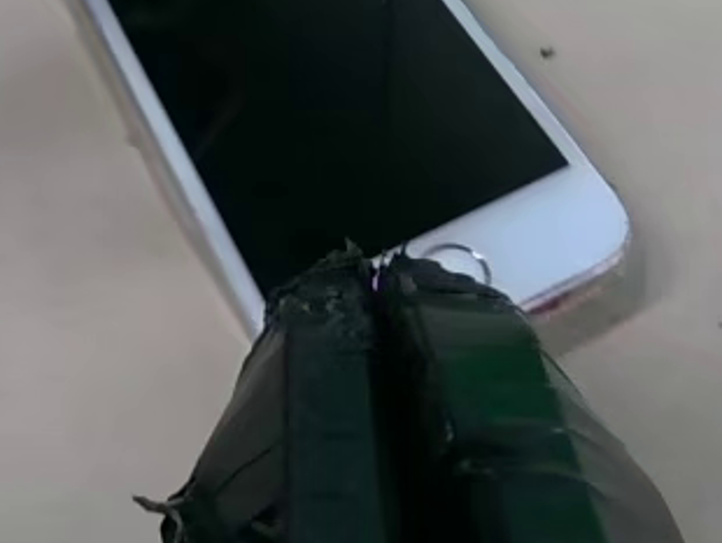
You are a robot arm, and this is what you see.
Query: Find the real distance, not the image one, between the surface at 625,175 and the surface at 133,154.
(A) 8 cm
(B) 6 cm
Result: A
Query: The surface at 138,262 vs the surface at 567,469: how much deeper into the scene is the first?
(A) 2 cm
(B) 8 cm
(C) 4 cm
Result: B
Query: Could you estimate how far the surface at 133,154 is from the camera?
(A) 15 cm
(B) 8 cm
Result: A
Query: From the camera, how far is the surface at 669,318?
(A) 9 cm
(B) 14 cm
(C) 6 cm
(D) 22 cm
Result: B
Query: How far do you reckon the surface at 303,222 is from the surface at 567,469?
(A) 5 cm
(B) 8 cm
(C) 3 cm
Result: B
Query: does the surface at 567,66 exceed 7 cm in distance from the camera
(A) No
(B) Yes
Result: B
